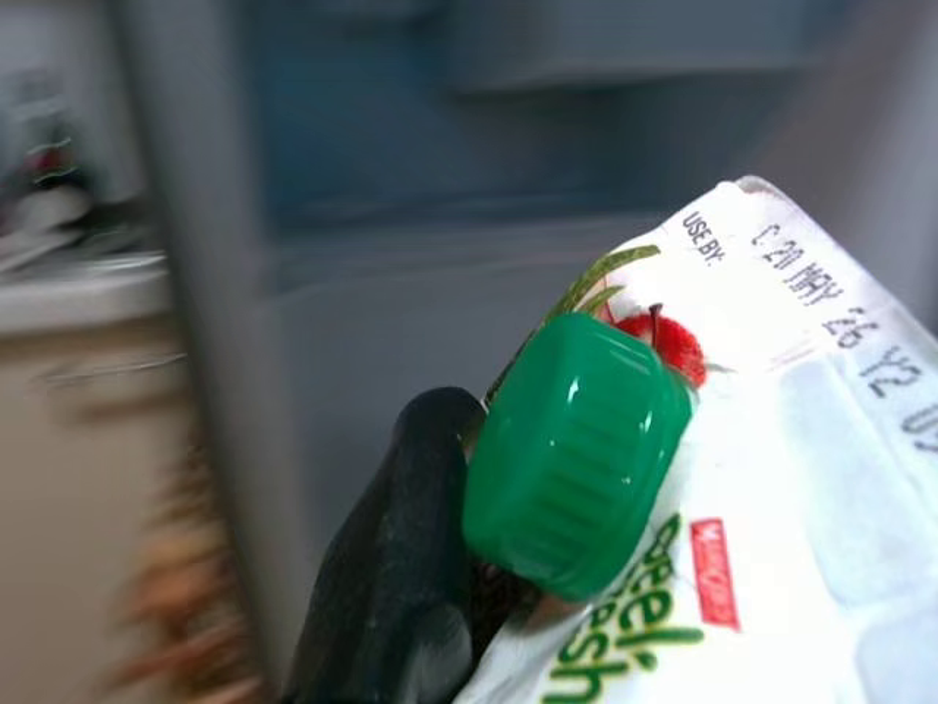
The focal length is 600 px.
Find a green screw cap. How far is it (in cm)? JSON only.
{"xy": [576, 452], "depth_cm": 5.9}
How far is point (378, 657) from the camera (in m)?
0.060
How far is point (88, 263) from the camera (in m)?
0.751
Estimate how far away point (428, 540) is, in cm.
6.1
